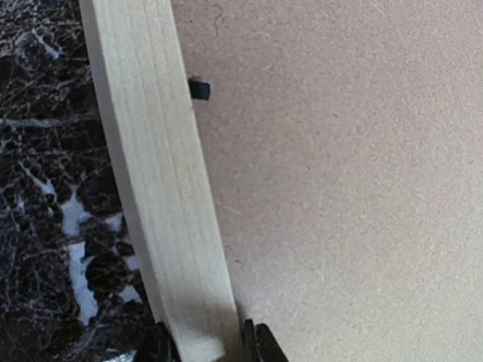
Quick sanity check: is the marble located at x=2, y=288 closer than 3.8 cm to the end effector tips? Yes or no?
no
